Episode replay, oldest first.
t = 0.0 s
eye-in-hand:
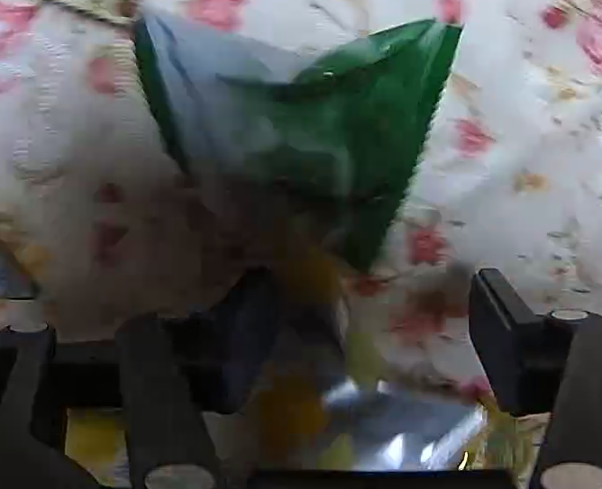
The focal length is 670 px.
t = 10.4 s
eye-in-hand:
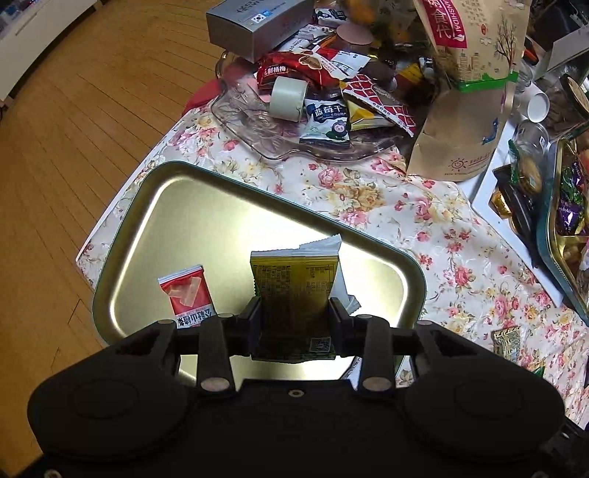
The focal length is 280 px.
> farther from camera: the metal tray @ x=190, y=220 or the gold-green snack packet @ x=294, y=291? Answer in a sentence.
Between the metal tray @ x=190, y=220 and the gold-green snack packet @ x=294, y=291, the more distant from the lens is the metal tray.
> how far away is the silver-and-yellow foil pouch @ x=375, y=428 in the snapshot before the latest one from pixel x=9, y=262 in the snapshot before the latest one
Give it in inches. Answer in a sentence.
The 3D distance between pixel x=9, y=262 in the snapshot before the latest one and the silver-and-yellow foil pouch @ x=375, y=428 in the snapshot before the latest one comes to 3.8 inches.
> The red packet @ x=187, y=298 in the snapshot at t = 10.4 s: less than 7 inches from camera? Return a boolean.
False
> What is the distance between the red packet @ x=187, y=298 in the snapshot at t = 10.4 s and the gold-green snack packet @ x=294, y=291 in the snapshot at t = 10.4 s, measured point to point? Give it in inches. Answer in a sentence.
The segment joining the red packet @ x=187, y=298 in the snapshot at t = 10.4 s and the gold-green snack packet @ x=294, y=291 in the snapshot at t = 10.4 s has a length of 5.6 inches.
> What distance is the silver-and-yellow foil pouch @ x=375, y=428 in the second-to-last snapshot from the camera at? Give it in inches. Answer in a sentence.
The silver-and-yellow foil pouch @ x=375, y=428 in the second-to-last snapshot sits 6.0 inches from the camera.
